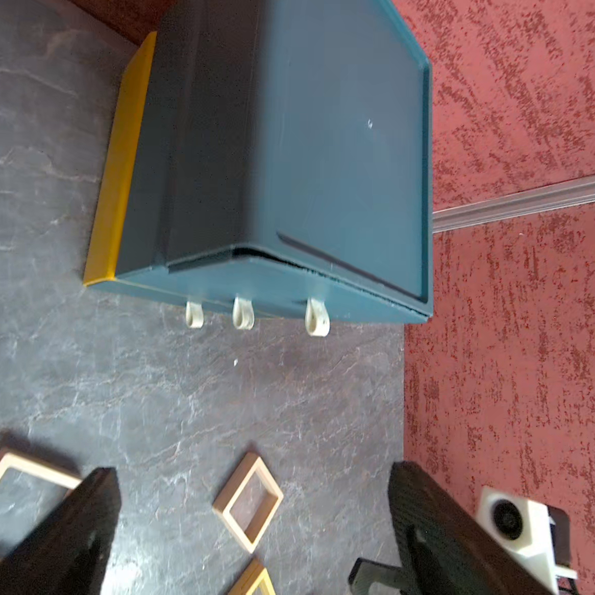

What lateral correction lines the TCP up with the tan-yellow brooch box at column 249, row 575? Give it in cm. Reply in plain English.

Looks like 0.6cm to the left.

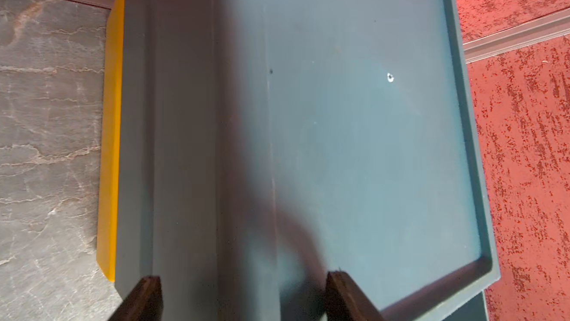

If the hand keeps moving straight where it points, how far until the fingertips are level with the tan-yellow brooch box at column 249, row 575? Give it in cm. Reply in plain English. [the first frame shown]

About 15.0cm, forward only.

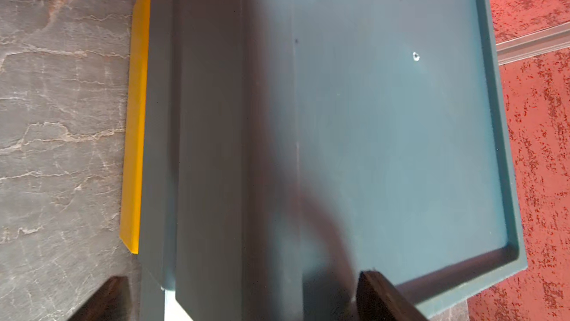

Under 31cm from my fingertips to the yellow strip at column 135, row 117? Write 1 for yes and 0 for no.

1

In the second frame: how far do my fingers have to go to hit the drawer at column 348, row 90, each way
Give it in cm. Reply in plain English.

To get to the drawer at column 348, row 90: 4.4cm to the right, 4.4cm up and 5.3cm forward.

